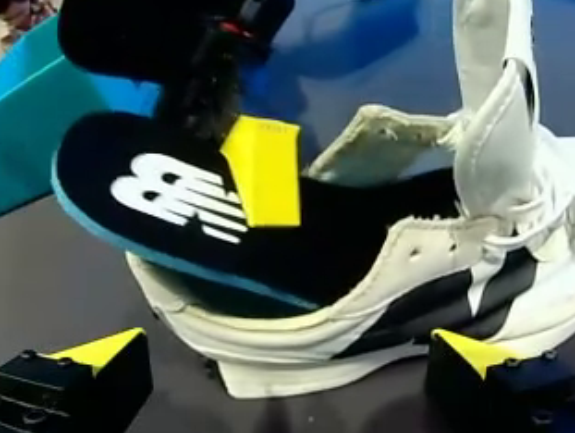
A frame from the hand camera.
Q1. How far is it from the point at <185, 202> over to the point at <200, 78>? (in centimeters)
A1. 8.3 cm.

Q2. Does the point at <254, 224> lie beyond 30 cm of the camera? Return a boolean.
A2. False

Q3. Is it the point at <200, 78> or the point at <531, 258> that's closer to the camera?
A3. The point at <531, 258>.

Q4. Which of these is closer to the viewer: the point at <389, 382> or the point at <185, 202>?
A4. The point at <185, 202>.

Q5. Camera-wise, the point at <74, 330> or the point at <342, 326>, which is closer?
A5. The point at <342, 326>.

